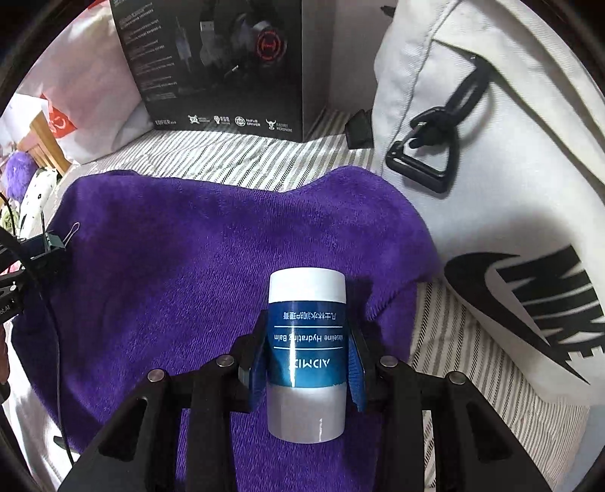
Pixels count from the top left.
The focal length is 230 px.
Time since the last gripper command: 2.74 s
What distance separates the point at x=264, y=302 from the camera? 0.130 metres
How far into the scene is the grey Nike bag at x=492, y=170, counting from the camera? 0.067 metres
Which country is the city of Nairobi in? Kenya
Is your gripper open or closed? My gripper is partly closed, with its fingers on either side of the white and blue container.
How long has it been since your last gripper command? 2.74 seconds
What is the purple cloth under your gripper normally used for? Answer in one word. Drying
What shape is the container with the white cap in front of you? A cylinder
Which is farther from the spot the photo was taken from, the point at x=322, y=197 or the point at x=334, y=136? the point at x=334, y=136
